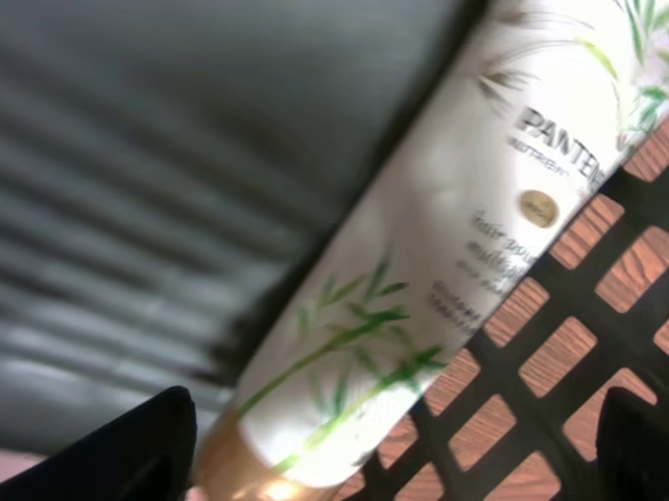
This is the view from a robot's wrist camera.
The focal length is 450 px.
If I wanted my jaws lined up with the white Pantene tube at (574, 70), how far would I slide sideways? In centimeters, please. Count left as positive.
-4.6

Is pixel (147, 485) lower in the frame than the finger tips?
yes

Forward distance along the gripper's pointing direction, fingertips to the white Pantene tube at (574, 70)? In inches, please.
1.9

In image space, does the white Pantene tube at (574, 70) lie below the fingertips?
no

